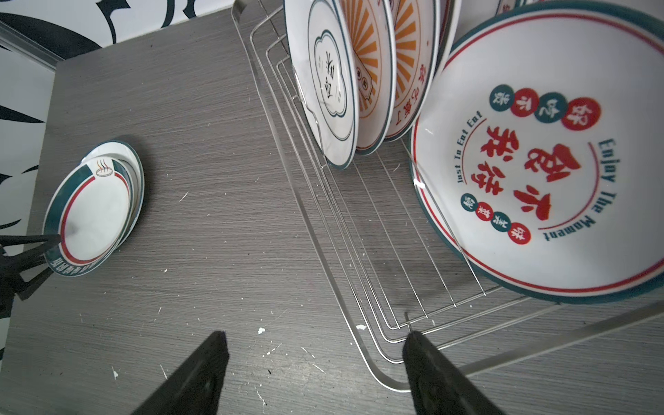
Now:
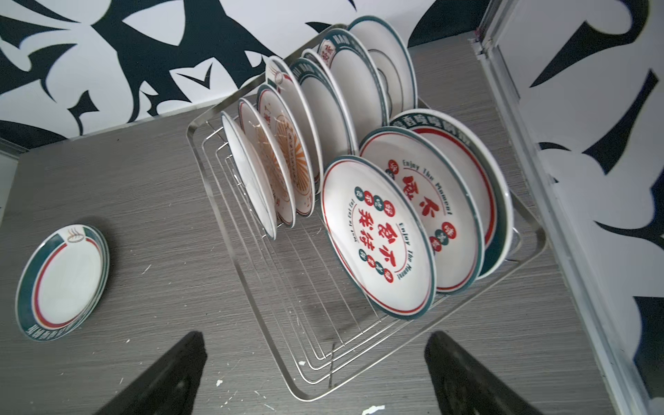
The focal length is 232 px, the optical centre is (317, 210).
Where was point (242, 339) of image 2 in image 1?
[289, 288]
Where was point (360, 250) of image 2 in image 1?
[465, 195]
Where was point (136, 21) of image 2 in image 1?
out of view
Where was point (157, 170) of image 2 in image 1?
[195, 82]
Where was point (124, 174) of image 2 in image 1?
[159, 87]
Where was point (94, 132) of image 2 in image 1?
[128, 39]
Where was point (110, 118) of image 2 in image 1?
[144, 21]
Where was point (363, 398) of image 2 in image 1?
hidden
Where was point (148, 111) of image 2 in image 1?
[184, 10]
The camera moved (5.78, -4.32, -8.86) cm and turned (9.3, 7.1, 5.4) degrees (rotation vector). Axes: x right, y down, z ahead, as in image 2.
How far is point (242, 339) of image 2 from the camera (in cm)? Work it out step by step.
In image 1: (289, 288)
Lens distortion: small, but non-square pixels can throw off triangulation
Depth ≈ 37.6 cm
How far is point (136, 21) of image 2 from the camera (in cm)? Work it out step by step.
In image 1: out of view, so can't triangulate
Depth ≈ 40.3 cm
